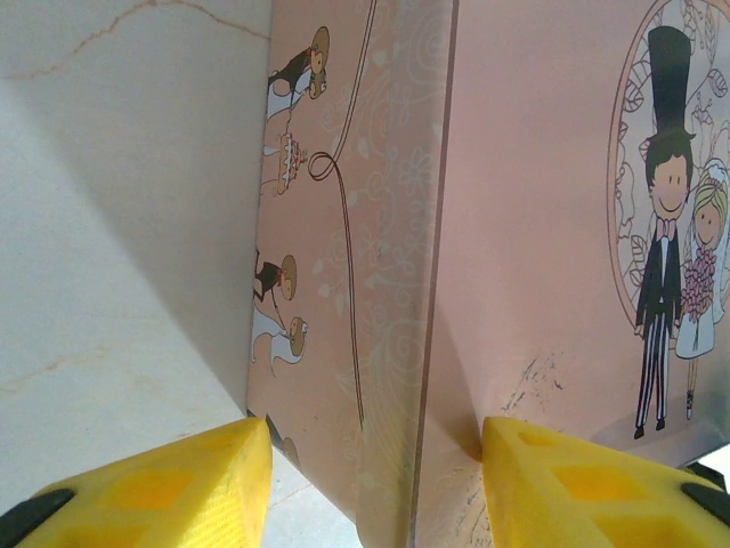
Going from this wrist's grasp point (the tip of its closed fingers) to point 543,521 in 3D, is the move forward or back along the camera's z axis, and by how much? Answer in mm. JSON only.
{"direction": "back", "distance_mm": 33}

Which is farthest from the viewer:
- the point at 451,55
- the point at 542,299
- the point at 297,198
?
the point at 297,198

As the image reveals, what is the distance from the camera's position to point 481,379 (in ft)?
0.306

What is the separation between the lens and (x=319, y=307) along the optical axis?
4.44 inches

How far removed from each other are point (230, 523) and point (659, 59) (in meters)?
0.154

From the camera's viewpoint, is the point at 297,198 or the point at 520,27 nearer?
the point at 520,27

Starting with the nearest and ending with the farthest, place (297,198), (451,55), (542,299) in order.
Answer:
(451,55) → (542,299) → (297,198)

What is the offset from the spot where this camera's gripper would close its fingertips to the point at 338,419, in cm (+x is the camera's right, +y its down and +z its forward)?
(-0.8, -0.1, 1.0)

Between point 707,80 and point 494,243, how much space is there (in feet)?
0.375

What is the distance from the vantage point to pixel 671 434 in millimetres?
153

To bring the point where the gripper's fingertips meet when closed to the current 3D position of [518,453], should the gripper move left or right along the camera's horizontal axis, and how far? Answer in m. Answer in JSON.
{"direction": "right", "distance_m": 0.023}

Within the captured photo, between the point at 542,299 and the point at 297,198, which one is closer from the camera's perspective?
the point at 542,299

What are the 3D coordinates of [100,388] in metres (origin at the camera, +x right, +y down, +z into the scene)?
(-0.075, 0.033, 0.126)

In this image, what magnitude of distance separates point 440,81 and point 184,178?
0.087 metres

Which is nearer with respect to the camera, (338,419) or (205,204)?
(338,419)

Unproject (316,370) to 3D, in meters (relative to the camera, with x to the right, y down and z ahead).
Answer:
(-0.012, 0.024, 0.113)

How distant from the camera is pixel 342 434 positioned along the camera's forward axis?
10.2cm

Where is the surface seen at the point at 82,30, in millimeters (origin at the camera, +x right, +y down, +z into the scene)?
(-75, -65, 118)

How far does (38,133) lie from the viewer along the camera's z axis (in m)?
0.114

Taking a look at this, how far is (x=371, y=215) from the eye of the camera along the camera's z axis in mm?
95

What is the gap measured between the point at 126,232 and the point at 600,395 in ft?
0.459

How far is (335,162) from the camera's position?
0.107 metres

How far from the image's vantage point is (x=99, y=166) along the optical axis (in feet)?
0.401

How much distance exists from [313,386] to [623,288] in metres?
0.089

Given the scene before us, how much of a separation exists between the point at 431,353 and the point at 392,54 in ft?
0.196

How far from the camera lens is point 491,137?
0.090 m

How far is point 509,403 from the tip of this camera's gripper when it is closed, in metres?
0.031
